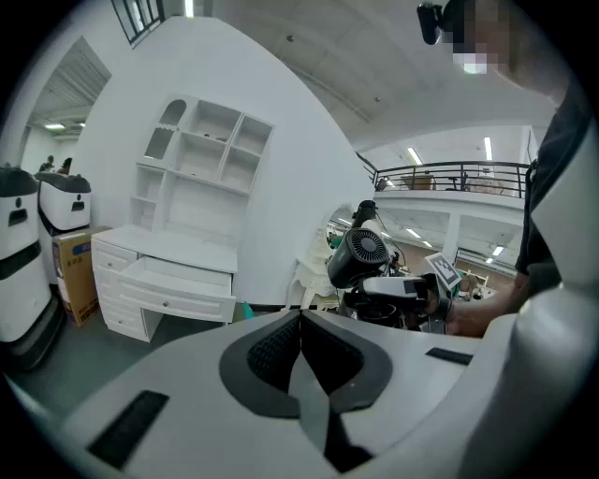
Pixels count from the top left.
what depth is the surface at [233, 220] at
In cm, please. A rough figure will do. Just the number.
127
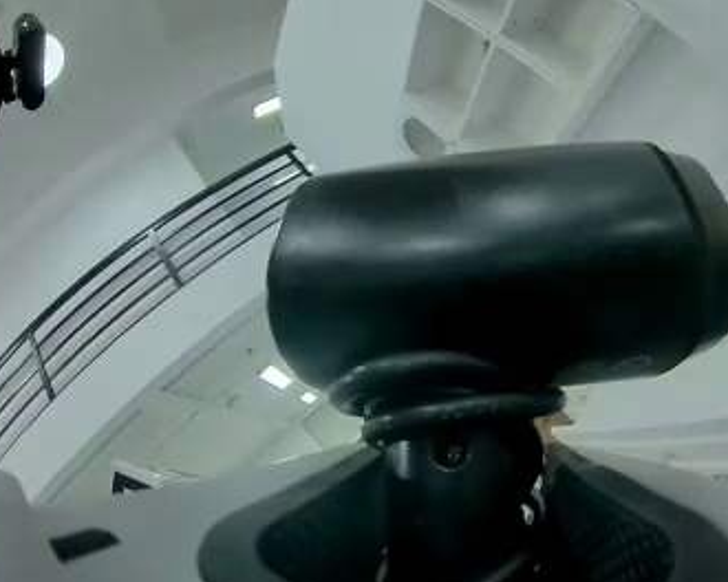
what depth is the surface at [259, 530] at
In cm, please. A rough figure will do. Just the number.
6
